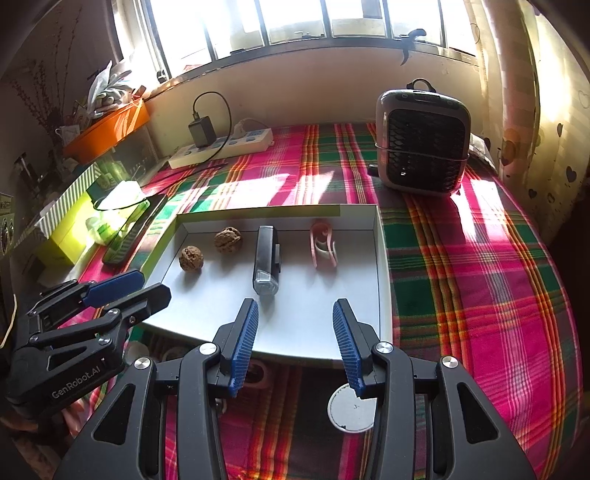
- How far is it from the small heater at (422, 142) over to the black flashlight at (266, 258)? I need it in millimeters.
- It's about 212 mm.
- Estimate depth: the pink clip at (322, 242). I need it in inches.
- Maybe 8.6 in.
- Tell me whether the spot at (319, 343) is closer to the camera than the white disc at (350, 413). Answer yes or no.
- No.
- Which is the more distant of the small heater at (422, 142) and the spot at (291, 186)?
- The spot at (291, 186) is the more distant one.
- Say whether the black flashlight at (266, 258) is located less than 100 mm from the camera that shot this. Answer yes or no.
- No.
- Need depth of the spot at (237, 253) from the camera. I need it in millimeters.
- Around 245 mm.
